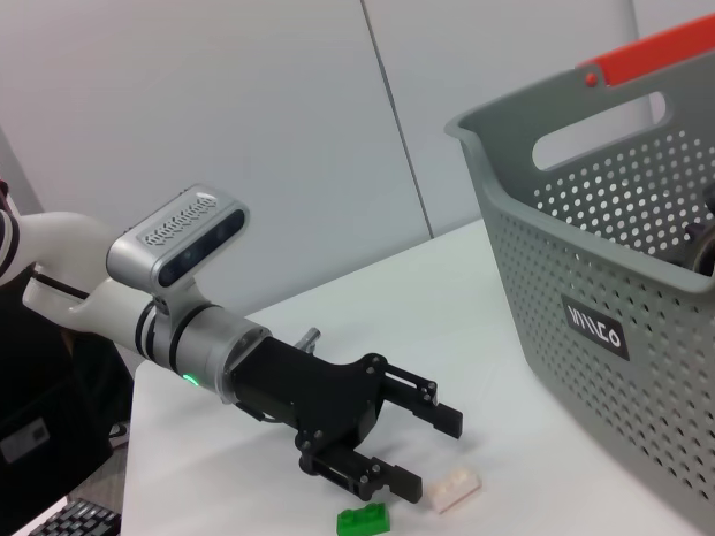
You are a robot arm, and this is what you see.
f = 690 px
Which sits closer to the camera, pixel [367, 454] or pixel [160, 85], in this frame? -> pixel [367, 454]
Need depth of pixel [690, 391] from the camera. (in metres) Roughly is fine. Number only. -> 0.30
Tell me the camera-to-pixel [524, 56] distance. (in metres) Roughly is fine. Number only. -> 0.83
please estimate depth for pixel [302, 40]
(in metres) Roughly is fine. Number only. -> 0.77
